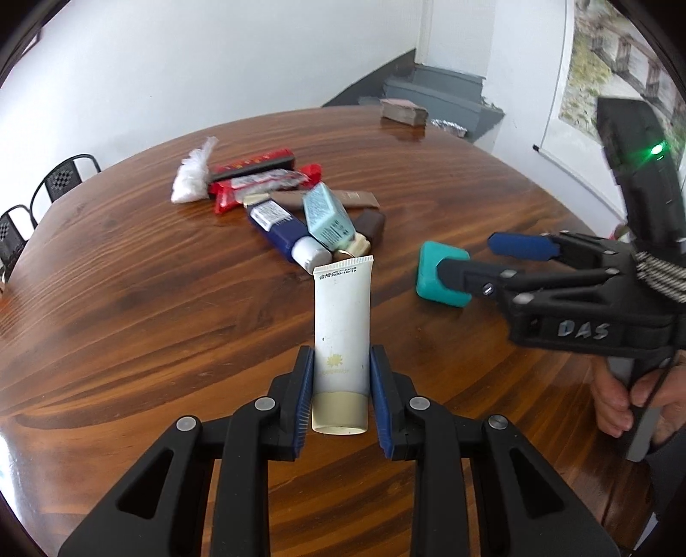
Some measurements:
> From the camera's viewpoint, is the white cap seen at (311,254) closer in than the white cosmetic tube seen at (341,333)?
no
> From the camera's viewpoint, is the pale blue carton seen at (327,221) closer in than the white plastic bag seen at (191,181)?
yes
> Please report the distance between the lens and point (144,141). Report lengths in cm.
117 cm
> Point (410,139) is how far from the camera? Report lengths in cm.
41 cm
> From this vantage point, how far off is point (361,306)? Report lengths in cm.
12 cm
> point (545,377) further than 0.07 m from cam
yes
